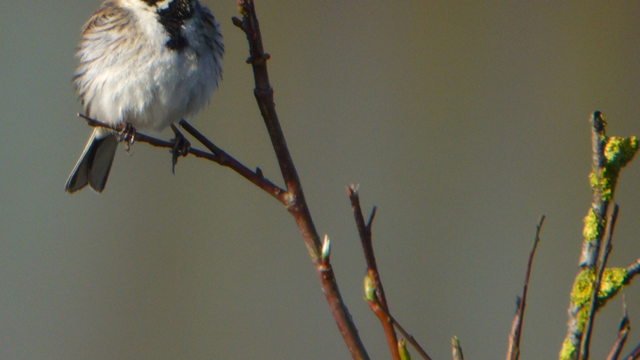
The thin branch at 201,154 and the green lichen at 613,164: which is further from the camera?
It would be the thin branch.
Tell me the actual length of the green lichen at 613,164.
Best guess, 3.0 centimeters.
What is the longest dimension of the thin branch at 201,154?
Estimated 11.6 centimeters.
